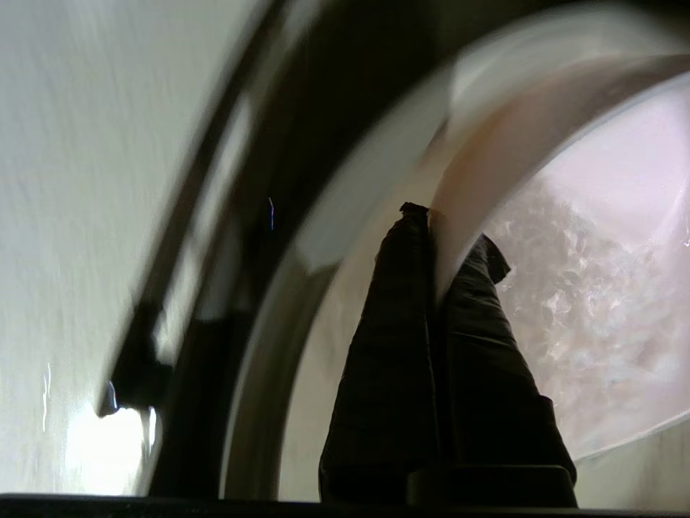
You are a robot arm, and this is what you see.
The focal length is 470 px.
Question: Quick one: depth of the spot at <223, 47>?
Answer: I'd say 0.22 metres.

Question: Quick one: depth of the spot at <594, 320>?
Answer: I'd say 0.17 metres.

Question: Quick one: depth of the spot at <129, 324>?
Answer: I'd say 0.22 metres.

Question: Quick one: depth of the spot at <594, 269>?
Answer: I'd say 0.16 metres.

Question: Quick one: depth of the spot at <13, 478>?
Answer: I'd say 0.20 metres.

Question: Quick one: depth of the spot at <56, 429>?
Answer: I'd say 0.21 metres.

